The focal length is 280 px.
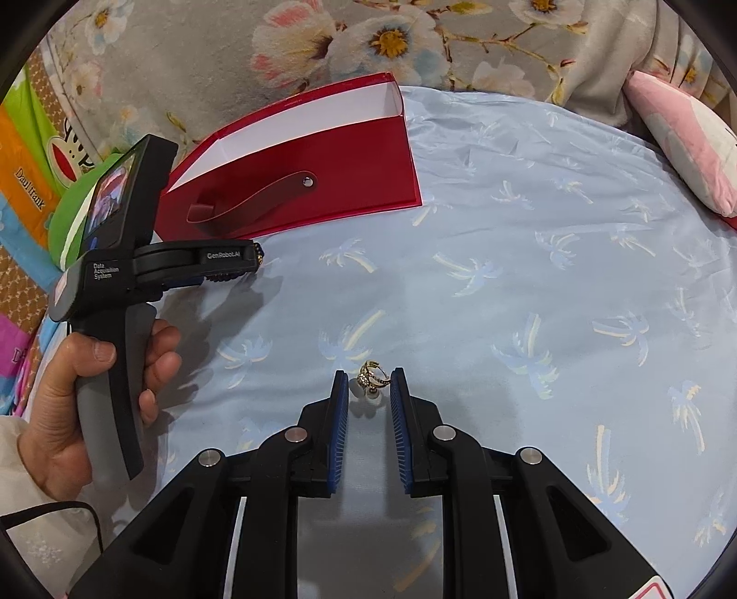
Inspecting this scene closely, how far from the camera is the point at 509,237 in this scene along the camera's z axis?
8.09 inches

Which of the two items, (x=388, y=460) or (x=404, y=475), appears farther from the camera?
(x=388, y=460)

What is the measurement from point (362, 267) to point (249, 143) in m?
0.387

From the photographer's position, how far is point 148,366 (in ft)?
0.448

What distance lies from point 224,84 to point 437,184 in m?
0.491

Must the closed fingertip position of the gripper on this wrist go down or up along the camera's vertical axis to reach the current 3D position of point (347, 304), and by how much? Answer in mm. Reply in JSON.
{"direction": "up", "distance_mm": 40}

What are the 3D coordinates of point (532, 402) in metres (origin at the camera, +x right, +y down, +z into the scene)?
(0.083, 0.048, 0.124)

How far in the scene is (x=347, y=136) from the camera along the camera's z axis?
0.663ft

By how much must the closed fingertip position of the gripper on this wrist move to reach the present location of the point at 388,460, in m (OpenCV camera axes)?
(0.008, 0.036, -0.005)

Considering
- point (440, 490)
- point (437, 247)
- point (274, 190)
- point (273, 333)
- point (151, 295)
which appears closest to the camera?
point (440, 490)

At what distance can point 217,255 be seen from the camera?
15.4 centimetres

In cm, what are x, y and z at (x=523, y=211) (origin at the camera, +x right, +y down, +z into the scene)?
(14.1, -9.0, 22.4)

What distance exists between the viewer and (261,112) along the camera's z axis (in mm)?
366

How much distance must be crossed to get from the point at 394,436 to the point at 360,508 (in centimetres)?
4.1

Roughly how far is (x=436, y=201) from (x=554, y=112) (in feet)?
1.182

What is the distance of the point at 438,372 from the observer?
149 millimetres

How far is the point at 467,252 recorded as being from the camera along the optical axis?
0.667ft

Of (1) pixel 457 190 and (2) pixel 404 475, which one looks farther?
(1) pixel 457 190

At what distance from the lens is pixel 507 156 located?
293 mm

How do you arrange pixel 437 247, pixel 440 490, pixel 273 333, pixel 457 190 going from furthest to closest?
pixel 457 190 > pixel 437 247 > pixel 273 333 > pixel 440 490

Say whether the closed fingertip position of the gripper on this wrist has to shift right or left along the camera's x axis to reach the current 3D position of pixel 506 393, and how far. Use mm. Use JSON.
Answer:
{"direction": "right", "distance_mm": 69}

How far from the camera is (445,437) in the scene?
0.075 m

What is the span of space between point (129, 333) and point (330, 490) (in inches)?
5.73

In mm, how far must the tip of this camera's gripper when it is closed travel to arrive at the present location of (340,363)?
41

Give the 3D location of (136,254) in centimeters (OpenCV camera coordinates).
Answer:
(-11.9, -2.8, 10.8)

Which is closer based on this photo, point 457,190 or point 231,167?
point 231,167

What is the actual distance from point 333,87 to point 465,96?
0.248 metres
